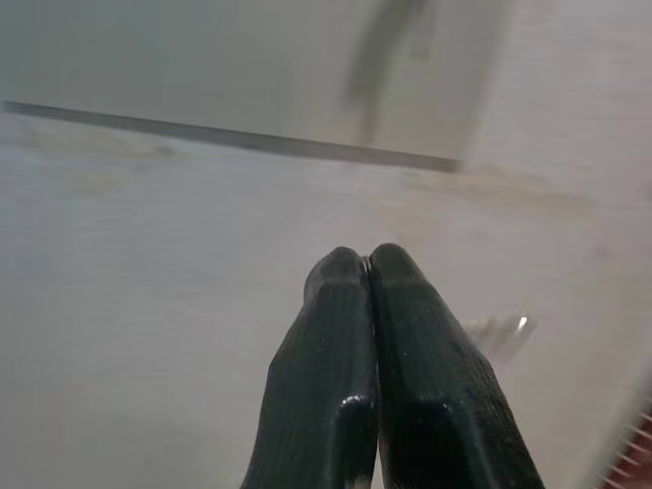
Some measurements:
Check whether the surface at (x=420, y=60) lies at a greater depth than the surface at (x=158, y=297). Reply YES or NO.
NO
Estimate the real-world distance between the surface at (x=339, y=191) and the surface at (x=184, y=236). [millimetres]
107
What distance separates the surface at (x=183, y=130) from the camera? [millimetres]
242
Estimate the camera's range to the surface at (x=435, y=163). [millimetres]
272
How far away does the surface at (x=339, y=191) sit from the point where this was shot? [millimetres]
272
the depth at the surface at (x=184, y=236)? [millimetres]
273
the depth at the surface at (x=580, y=121)? [millimetres]
276
